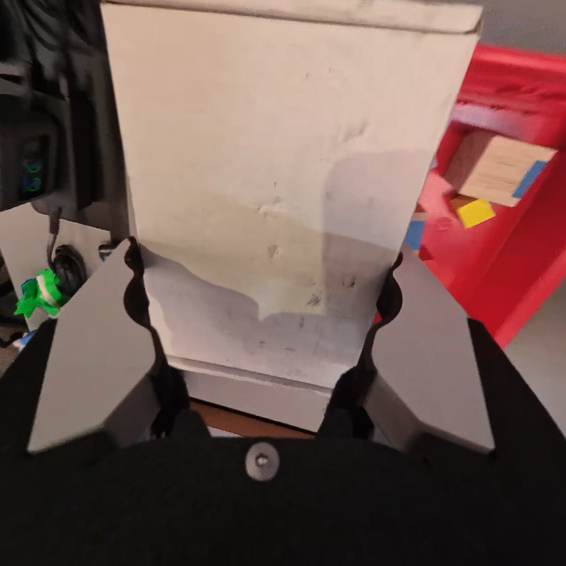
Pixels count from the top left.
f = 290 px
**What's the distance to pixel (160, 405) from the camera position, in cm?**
Maybe 7.2 centimetres.

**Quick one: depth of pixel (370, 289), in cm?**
It's 12.0 centimetres away.

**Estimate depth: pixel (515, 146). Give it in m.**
Pixel (515, 146) sits about 0.184 metres away.

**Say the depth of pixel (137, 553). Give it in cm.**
It's roughly 4.2 centimetres from the lens.

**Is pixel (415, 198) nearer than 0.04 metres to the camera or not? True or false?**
False

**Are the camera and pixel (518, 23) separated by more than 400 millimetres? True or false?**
False

